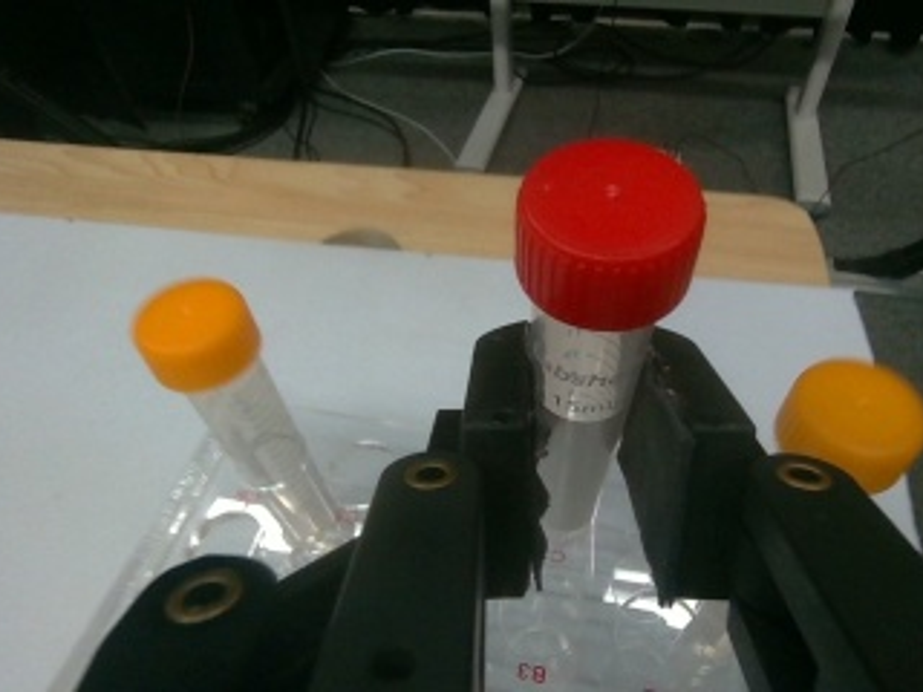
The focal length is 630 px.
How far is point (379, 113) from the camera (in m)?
1.646
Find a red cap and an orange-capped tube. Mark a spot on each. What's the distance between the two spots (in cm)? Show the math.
Red cap: at (610, 220), depth ≈ 6.4 cm
Orange-capped tube: at (194, 327), depth ≈ 11.5 cm
Difference across the image ≈ 6.9 cm
Depth difference = 11.5 − 6.4 = 5.1 cm
Total distance = √(difference across the image² + depth difference²) = √(6.9² + 5.1²) = 8.6 cm
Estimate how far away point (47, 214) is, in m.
0.374
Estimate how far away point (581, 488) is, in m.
0.102
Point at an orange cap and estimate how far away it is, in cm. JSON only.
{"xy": [852, 422], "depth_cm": 9.7}
